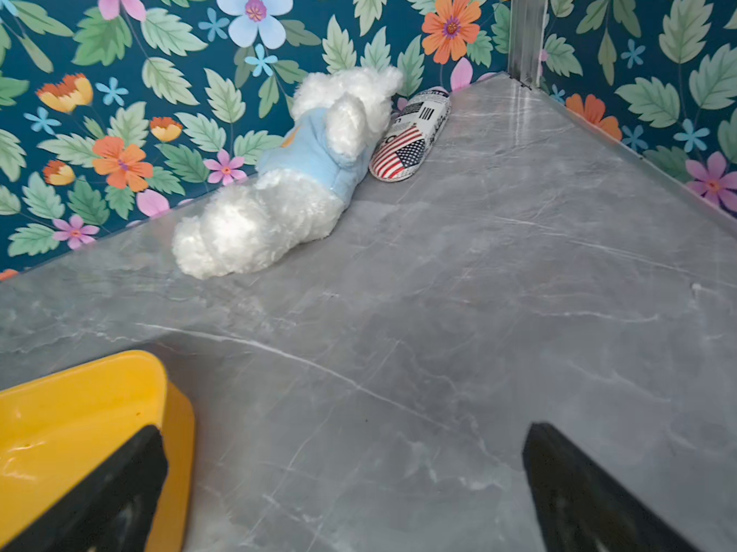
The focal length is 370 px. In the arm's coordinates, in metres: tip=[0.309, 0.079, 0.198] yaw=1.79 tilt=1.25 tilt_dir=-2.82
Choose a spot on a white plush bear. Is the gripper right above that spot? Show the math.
White plush bear: at (277, 212)
Spot straight below the gripper: (428, 548)
Error right in the image ≈ -0.077 m
Error up in the image ≈ 0.197 m
Image right, in the arm's axes = (cos(yaw), sin(yaw)) = (cos(1.79), sin(1.79)) = (-0.217, 0.976)
Image up, in the arm's axes = (-sin(yaw), cos(yaw)) = (-0.976, -0.217)
Move = error right × image right + error up × image up = -0.077 × (-0.217, 0.976) + 0.197 × (-0.976, -0.217) = (-0.176, -0.118) m
Goal = tip + move = (0.309, 0.079) + (-0.176, -0.118) = (0.133, -0.039) m
Length of the move = √((-0.176)² + (-0.118)²) = 0.212 m
Lined up (within 0.02 m)? 0.212 ≥ 0.02, so no
